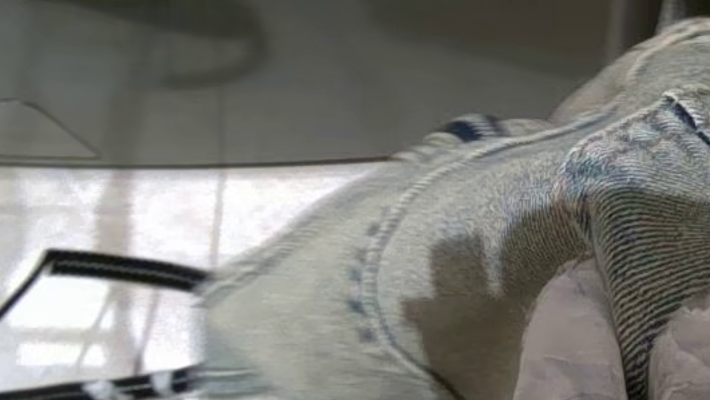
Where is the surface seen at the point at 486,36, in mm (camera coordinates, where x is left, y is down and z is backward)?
(-87, -107, -591)

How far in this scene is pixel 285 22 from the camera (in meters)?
0.58

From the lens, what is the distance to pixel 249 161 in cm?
80.4

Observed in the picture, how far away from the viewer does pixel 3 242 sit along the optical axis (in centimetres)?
84.9

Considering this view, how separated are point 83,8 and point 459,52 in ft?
0.75

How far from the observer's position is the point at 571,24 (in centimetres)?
57.5

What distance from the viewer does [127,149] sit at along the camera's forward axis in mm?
787

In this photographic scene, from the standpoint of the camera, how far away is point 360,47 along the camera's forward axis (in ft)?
2.00

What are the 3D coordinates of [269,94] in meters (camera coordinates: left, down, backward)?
(0.058, -0.074, -0.677)

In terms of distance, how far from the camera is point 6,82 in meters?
0.69

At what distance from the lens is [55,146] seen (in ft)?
2.61

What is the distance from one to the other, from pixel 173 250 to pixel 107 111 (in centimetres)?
14.6

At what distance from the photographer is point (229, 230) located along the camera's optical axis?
0.81 m

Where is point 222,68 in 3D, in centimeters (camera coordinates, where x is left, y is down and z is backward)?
(8.5, -8.7, -64.4)

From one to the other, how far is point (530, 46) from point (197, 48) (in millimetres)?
217

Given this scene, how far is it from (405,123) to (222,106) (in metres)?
0.14

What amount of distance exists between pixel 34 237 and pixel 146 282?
110mm
